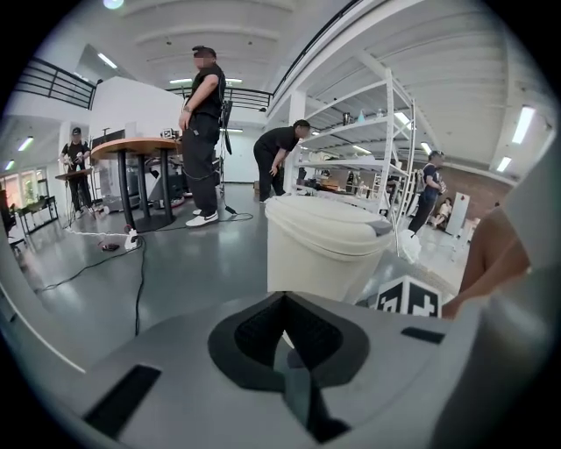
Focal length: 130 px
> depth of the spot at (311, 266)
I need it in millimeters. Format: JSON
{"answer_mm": 206}
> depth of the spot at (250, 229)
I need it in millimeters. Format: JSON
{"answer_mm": 1168}
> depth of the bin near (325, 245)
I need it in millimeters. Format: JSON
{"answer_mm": 171}
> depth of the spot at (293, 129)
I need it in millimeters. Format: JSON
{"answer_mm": 1758}
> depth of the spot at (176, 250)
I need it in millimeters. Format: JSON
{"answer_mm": 725}
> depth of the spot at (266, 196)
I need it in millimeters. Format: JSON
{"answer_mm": 2338}
